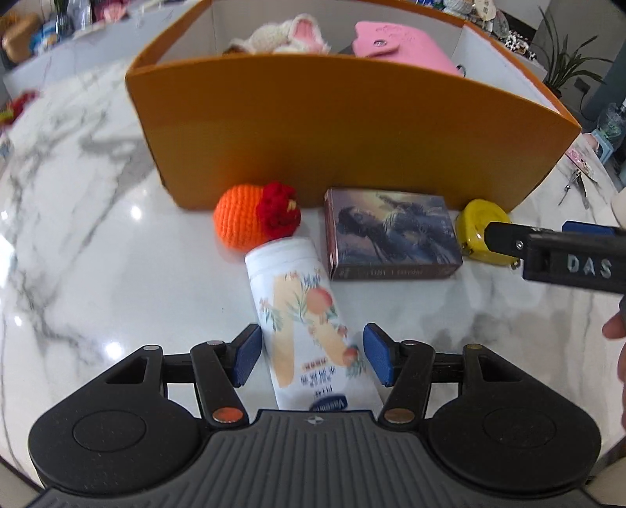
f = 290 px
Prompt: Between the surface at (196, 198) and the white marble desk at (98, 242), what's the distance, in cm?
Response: 9.0

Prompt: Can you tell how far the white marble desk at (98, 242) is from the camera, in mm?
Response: 177

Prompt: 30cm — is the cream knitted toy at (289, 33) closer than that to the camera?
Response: yep

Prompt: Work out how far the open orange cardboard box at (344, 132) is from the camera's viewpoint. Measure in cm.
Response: 14.4

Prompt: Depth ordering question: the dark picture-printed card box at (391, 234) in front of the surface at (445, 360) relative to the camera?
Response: nope

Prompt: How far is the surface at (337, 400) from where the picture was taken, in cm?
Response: 11.8

